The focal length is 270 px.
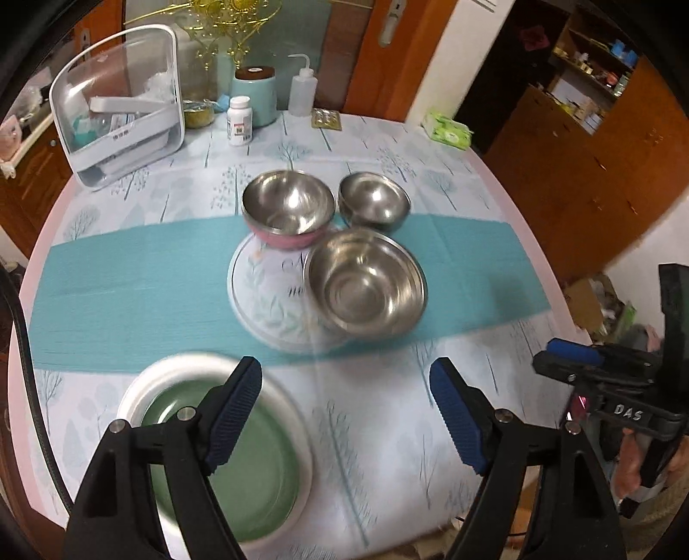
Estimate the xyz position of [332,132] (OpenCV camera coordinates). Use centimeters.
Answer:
(-2.4, -36.8, 53.1)

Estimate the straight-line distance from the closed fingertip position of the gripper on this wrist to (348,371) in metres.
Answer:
0.18

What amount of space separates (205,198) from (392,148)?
0.42m

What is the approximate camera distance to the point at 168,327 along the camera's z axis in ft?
0.88

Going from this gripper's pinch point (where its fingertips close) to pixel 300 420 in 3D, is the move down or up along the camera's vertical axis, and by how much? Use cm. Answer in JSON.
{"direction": "down", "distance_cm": 10.4}

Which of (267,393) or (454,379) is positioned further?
(267,393)

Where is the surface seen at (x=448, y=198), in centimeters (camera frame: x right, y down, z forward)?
(22.5, -19.8, 50.5)

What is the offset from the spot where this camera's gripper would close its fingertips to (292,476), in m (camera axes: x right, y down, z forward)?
(-0.048, 0.140, 0.075)

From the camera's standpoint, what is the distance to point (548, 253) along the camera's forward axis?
4.734 feet

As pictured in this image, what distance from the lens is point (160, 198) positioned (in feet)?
1.15

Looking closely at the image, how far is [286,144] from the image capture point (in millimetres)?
475

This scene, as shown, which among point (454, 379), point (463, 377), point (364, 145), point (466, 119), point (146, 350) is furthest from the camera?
point (466, 119)

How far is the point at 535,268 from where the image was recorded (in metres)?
0.48

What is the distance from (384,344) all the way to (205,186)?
0.38m

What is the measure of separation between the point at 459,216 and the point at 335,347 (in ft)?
1.21

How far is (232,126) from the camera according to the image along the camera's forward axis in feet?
1.32

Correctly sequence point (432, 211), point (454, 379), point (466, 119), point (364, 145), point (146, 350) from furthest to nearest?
point (466, 119)
point (364, 145)
point (432, 211)
point (146, 350)
point (454, 379)

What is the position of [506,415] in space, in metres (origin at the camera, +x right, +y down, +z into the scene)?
(0.056, 0.042, 0.070)

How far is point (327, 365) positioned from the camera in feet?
0.97

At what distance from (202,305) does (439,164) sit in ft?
1.95

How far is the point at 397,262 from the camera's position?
1.095 feet

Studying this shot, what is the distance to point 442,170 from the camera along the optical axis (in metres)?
0.56

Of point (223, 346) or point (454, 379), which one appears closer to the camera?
point (454, 379)

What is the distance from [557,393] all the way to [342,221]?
1.656ft

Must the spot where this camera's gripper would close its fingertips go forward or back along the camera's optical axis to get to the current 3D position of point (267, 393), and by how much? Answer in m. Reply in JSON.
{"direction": "forward", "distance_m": 0.121}

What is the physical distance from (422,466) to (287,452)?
0.17m

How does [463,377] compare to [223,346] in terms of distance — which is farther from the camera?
[463,377]
